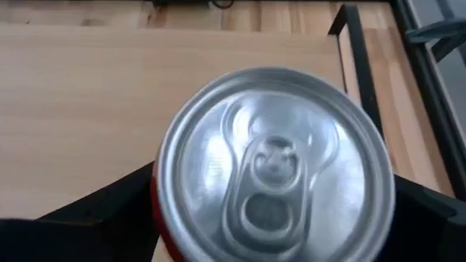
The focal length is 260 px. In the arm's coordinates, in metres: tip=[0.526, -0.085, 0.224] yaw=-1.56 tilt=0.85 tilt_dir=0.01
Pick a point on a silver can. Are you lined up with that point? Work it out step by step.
Silver can: pixel (276, 190)
Spot straight below the gripper: (256, 163)
Offset right in the image ≈ 0.000 m
Offset up in the image ≈ -0.020 m
Image right, in the arm's axes = (cos(yaw), sin(yaw)) = (cos(-1.56), sin(-1.56)) = (0.011, -1.000)
Image up, in the arm's axes = (-sin(yaw), cos(yaw)) = (1.000, 0.011)
Move = offset right · image right + offset up · image up = 0.000 · (0.011, -1.000) + (-0.020) · (1.000, 0.011) = (-0.020, 0.000) m
New position = tip + move = (0.526, -0.085) + (-0.020, 0.000) = (0.506, -0.085) m
Length of the move = √((-0.020)² + 0.000²) = 0.02000 m
Lined up (within 0.02 m)? 0.02000 ≥ 0.02, so no
